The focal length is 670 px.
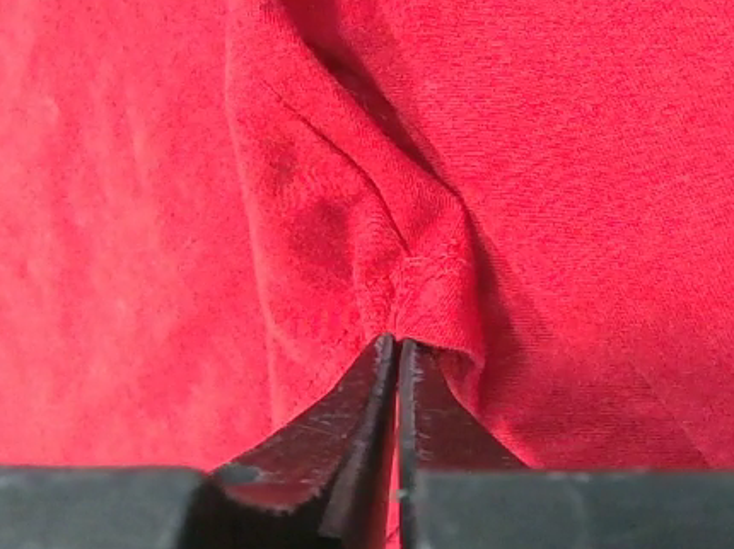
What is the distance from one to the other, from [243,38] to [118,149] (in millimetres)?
75

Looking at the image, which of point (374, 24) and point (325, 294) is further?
point (325, 294)

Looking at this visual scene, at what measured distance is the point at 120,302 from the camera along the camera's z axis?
0.222m

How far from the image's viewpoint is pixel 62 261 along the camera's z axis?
230 mm

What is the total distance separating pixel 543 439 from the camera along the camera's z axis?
6.02 inches

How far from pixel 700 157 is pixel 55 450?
10.25 inches

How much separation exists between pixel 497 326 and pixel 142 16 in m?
0.118

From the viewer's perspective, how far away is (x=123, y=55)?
18.2 cm

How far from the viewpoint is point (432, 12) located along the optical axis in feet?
0.416

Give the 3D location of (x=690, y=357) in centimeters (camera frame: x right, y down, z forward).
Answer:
(6.4, 1.6, 12.7)

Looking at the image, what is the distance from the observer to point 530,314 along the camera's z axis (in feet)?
0.462

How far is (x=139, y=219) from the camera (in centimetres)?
20.2

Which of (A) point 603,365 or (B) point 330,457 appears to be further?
(A) point 603,365

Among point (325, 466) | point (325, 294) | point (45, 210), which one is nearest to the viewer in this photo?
point (325, 466)

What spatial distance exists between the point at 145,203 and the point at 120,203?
11 mm

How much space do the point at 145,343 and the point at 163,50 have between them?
0.309 feet

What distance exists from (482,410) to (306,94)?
81 millimetres

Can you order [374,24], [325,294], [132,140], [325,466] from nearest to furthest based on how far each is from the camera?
[325,466]
[374,24]
[325,294]
[132,140]

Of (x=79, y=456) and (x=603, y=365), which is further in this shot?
(x=79, y=456)

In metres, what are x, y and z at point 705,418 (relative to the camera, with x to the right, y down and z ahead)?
(0.068, 0.029, 0.130)

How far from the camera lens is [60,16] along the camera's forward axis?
190mm

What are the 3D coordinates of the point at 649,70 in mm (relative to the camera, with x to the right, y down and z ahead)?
(49, -36, 113)

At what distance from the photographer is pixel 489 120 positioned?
0.421ft
